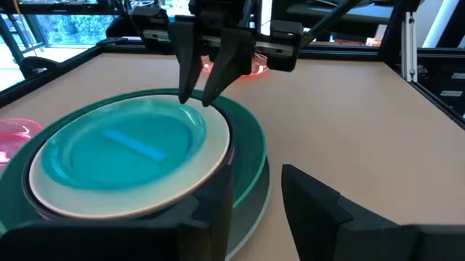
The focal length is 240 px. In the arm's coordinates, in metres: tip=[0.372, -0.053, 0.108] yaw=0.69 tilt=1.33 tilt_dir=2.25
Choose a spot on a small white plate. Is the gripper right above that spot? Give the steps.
Small white plate: at (211, 163)
Going straight down, the gripper lands: below the picture
Offset right in the picture ≈ -0.029 m
Offset up in the picture ≈ 0.078 m
Picture right, in the arm's axes = (cos(yaw), sin(yaw)) = (cos(0.69), sin(0.69)) = (0.771, 0.637)
Picture up, in the arm's axes = (-sin(yaw), cos(yaw)) = (-0.637, 0.771)
Move = offset right · picture right + offset up · picture up = -0.029 · (0.771, 0.637) + 0.078 · (-0.637, 0.771) = (-0.072, 0.042) m
New position = tip + move = (0.372, -0.053) + (-0.072, 0.042) = (0.300, -0.011) m
Distance to move = √((-0.072)² + 0.042²) = 0.083 m
Lined up (within 0.02 m)? 0.083 ≥ 0.02, so no
